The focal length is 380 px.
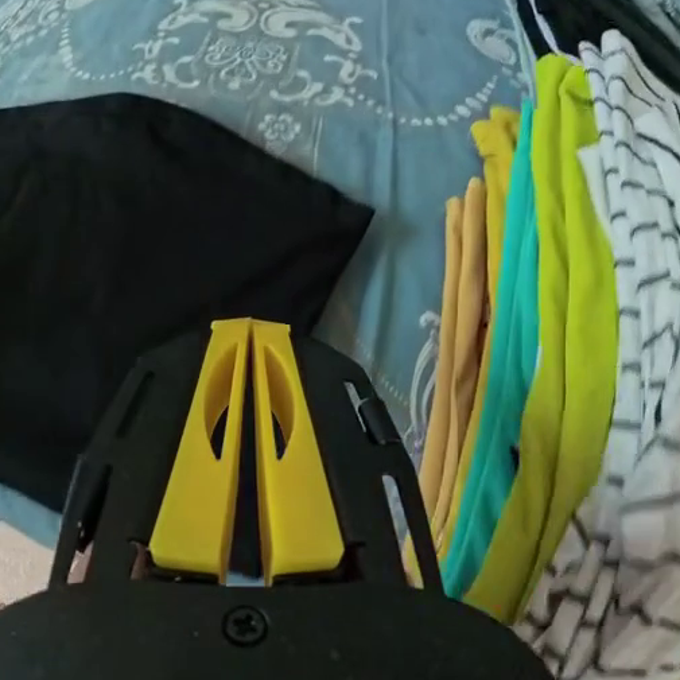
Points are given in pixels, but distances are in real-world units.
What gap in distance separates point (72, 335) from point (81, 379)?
0.038 m

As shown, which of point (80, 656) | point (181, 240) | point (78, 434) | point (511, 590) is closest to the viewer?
point (80, 656)

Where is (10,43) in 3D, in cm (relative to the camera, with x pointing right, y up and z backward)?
(-48.0, 47.9, -32.3)

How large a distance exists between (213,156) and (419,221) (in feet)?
0.636

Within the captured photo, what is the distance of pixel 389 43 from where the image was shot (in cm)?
38.9

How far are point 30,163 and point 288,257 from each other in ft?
0.999

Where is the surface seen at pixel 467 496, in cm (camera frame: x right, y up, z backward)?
(7.8, -9.0, -21.1)

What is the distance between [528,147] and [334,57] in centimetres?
25.7

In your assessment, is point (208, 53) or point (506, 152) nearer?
point (506, 152)

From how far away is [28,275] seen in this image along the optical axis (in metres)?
0.256

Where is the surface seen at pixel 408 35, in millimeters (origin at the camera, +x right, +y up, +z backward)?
(110, 383, -398)

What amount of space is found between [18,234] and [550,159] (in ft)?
1.445

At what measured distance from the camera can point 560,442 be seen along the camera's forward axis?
173 mm

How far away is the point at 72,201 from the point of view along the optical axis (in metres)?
0.279

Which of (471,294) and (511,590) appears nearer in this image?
(511,590)

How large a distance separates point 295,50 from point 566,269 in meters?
0.382

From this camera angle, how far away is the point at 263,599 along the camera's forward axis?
4.8 cm

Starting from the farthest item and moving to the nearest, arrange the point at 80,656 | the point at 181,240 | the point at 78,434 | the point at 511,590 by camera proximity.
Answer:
the point at 181,240 → the point at 78,434 → the point at 511,590 → the point at 80,656

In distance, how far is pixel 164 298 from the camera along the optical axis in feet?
0.899

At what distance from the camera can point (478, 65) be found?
404mm

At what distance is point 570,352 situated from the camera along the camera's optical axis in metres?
0.186

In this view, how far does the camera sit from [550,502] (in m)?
0.166

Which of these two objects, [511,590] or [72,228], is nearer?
[511,590]
